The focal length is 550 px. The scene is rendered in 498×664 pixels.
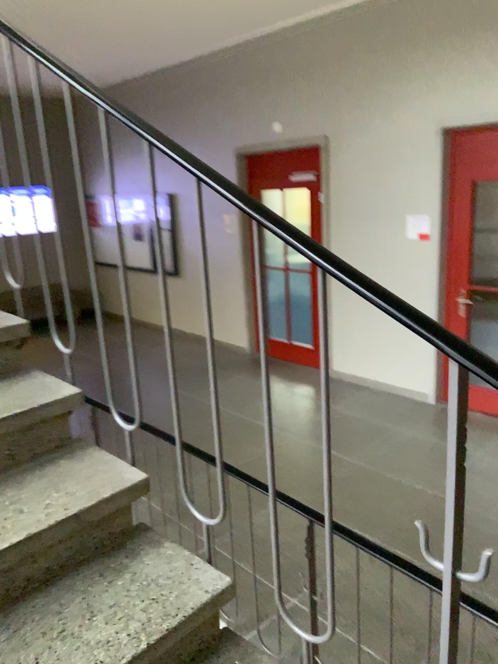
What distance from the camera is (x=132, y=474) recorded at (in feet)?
4.52

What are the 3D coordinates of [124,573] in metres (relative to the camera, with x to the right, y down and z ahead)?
(-0.28, 0.57, 1.27)

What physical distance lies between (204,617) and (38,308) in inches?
42.4

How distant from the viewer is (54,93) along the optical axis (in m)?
1.44

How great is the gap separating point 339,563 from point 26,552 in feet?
6.87

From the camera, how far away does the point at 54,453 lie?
154 centimetres

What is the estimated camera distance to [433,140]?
4621mm

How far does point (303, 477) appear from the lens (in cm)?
405

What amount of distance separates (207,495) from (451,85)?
12.1ft

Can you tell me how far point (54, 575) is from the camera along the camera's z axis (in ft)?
4.17

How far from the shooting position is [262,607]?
2.68m

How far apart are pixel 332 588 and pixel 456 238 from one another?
329cm

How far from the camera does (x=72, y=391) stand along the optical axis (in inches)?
61.3

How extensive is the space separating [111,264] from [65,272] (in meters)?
0.30

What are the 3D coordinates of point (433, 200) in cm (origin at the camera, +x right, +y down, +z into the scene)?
(159, -107, 474)

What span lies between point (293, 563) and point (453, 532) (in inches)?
92.5

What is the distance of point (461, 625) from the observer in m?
1.73

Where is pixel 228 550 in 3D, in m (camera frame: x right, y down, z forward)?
(-0.09, 1.03, 2.53)
